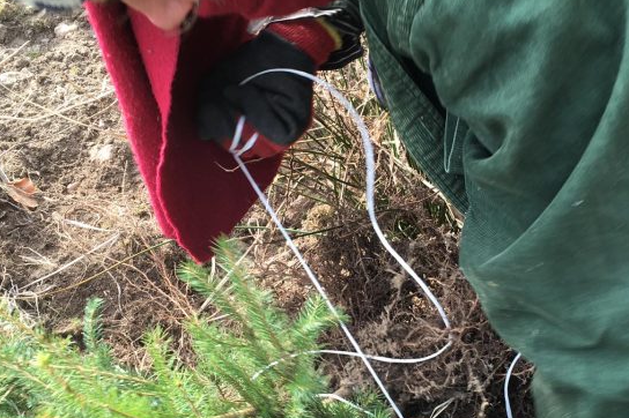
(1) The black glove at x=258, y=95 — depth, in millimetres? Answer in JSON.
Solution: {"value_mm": 950}
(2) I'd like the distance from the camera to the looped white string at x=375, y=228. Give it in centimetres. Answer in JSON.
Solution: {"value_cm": 97.4}
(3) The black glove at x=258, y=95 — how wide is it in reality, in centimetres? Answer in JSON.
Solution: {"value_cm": 11.5}
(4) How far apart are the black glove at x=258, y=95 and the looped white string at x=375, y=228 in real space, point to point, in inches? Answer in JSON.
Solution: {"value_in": 6.0}
